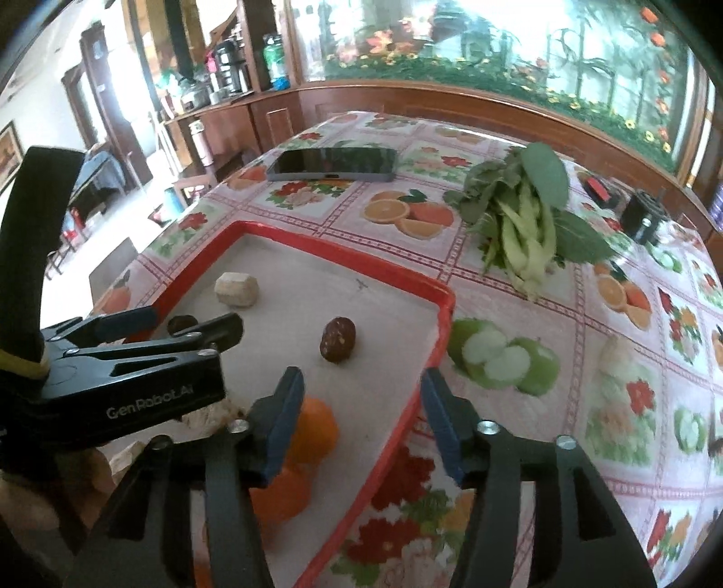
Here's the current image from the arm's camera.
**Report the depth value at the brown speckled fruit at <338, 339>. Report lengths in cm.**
~16.4 centimetres

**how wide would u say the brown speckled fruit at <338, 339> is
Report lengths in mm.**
~21 millimetres

